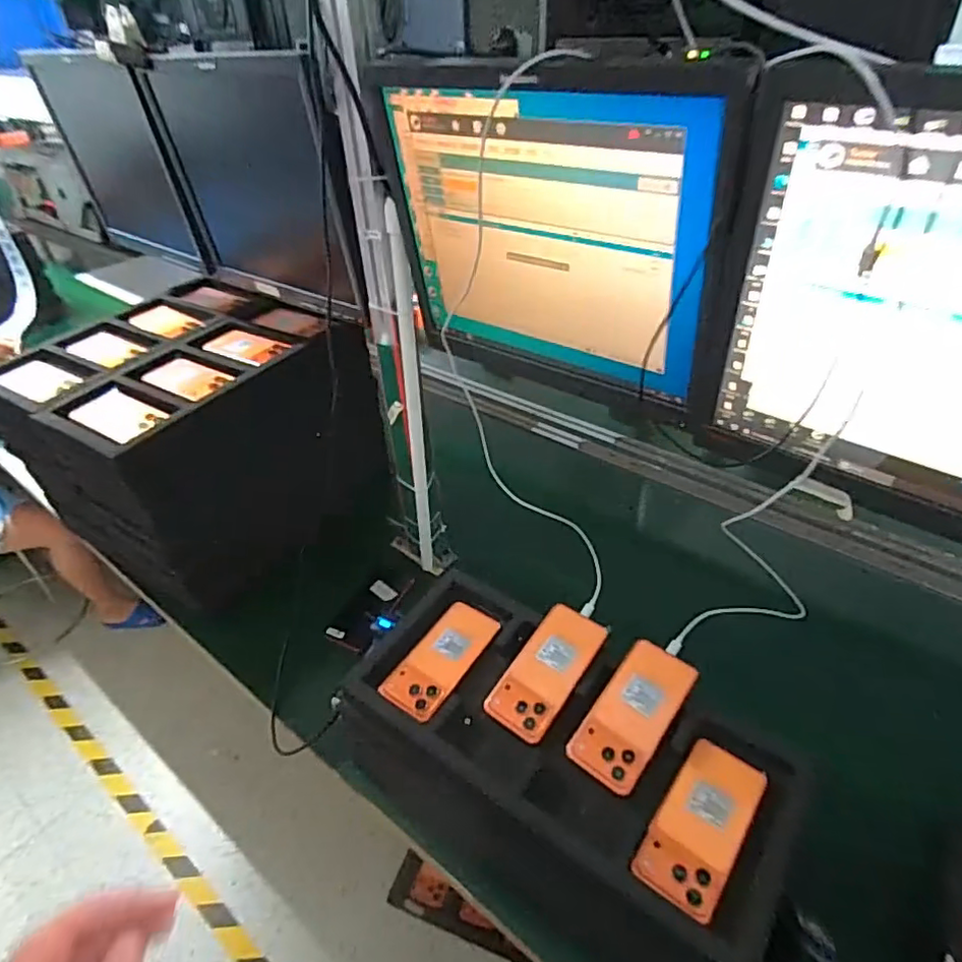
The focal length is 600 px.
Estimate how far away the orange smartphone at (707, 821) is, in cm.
59.7
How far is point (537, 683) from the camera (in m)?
0.72
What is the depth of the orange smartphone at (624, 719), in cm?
67.0
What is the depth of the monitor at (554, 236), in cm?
59.4
